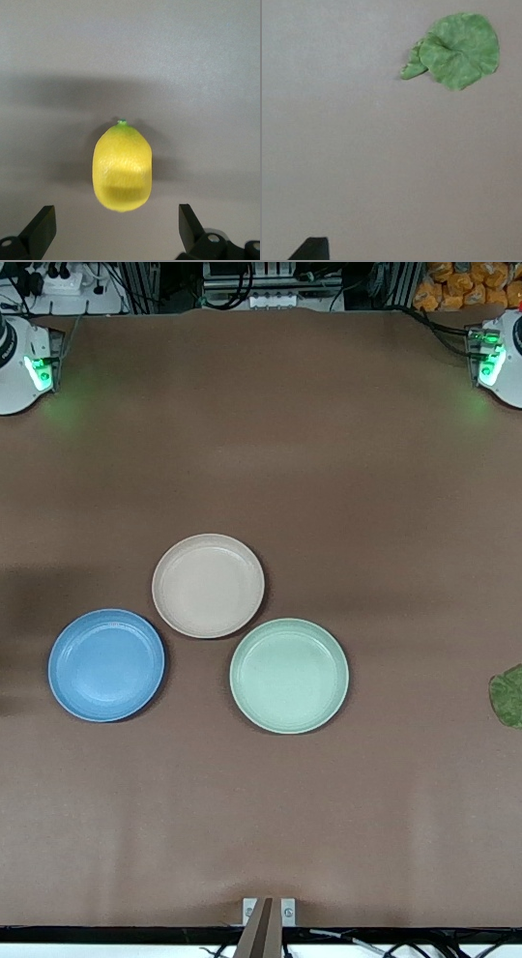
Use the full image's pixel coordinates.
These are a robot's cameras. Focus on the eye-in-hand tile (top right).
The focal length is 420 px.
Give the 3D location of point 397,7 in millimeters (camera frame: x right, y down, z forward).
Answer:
(8, -177, 603)

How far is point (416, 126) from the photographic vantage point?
2.056ft

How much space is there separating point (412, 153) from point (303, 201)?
0.187m

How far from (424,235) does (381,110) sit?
0.204 metres

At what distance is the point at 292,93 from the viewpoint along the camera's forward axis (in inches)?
25.94

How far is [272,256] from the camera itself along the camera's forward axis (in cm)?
71.2

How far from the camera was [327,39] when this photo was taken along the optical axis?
2.077ft

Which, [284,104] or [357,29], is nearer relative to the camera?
[357,29]

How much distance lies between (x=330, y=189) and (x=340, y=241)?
3.27 inches

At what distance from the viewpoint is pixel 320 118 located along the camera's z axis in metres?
0.656

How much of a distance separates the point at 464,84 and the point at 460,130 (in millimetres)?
69

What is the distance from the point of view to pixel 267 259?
0.714 meters

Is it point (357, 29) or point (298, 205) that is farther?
point (298, 205)

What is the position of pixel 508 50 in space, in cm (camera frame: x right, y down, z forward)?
(16.7, -11.5, 57.8)

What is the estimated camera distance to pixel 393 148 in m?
0.640

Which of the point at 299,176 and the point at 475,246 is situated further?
the point at 299,176

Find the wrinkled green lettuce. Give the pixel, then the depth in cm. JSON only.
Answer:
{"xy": [457, 50], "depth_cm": 58.6}

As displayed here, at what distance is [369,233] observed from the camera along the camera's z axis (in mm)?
671
